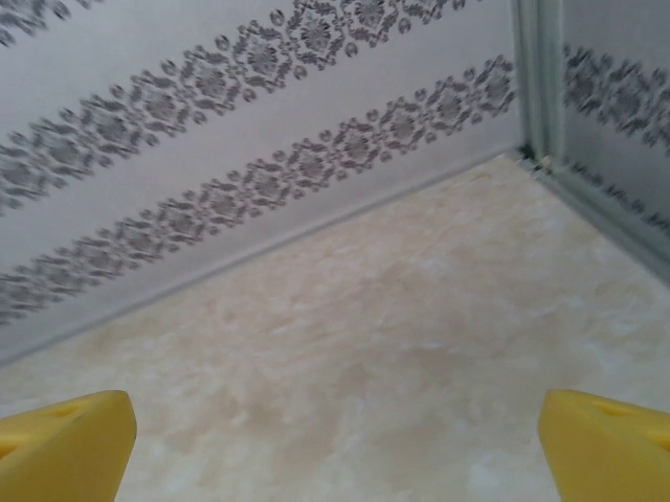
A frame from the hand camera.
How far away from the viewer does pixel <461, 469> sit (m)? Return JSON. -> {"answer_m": 0.266}
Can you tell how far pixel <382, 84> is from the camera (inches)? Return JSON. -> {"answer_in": 18.1}
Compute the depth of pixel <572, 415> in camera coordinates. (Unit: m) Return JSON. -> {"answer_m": 0.082}
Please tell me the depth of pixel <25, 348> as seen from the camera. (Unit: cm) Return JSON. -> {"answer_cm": 57.9}
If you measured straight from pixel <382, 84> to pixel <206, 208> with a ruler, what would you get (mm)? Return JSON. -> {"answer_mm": 257}
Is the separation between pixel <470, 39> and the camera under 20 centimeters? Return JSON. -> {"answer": false}
